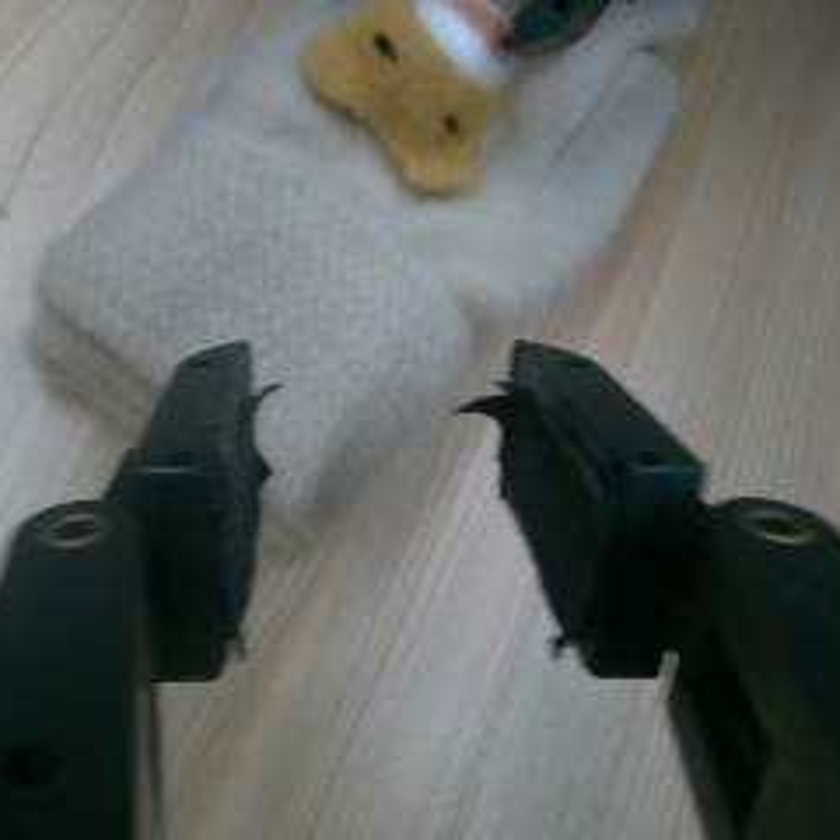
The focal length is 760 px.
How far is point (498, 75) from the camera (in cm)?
14.0
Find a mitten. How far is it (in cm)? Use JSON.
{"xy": [344, 264], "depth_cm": 13.5}
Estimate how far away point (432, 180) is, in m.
0.146
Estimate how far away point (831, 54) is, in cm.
24.3
